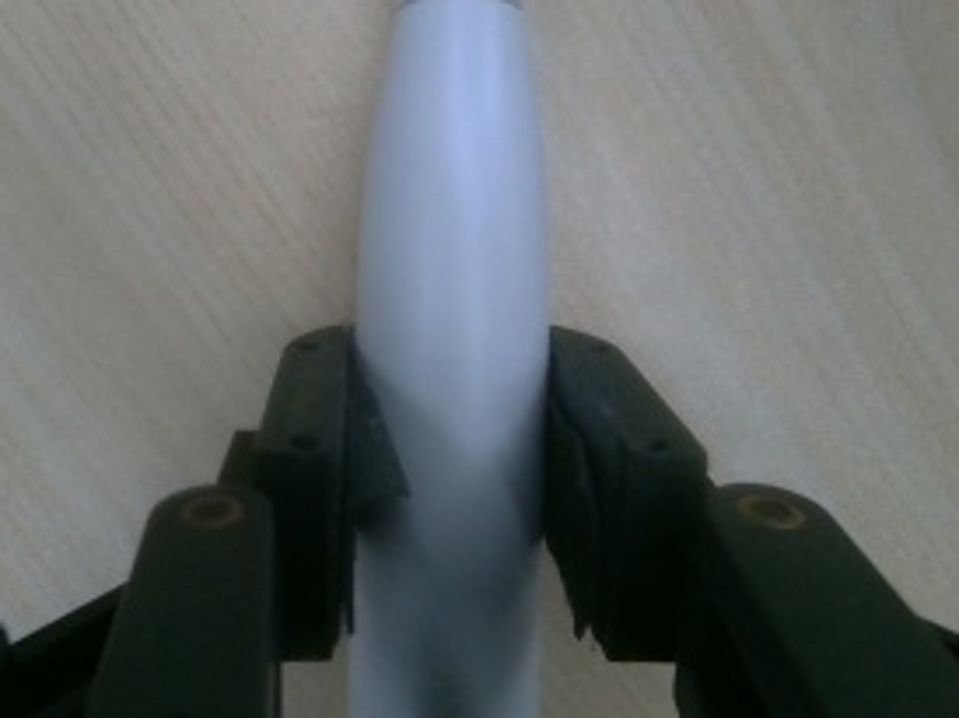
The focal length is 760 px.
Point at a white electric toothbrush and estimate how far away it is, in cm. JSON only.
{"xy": [453, 267], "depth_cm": 8.4}
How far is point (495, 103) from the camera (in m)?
0.085
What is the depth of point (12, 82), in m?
0.112
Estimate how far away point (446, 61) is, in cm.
8.6
